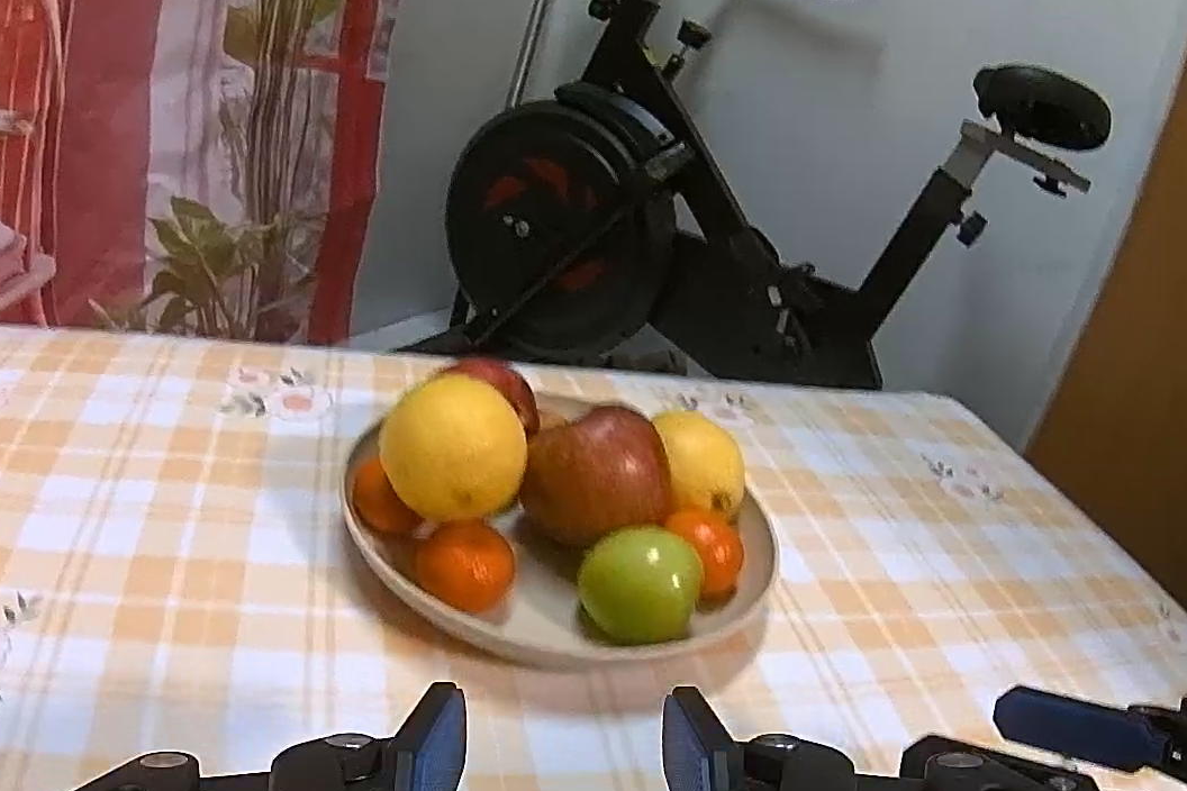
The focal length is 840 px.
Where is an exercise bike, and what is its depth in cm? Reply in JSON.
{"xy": [567, 244], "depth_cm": 141.4}
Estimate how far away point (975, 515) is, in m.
0.502
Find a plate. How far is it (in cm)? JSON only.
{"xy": [529, 635], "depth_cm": 33.1}
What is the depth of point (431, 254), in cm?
168.5
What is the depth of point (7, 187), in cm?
55.7
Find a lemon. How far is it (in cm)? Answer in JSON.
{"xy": [449, 442], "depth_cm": 30.6}
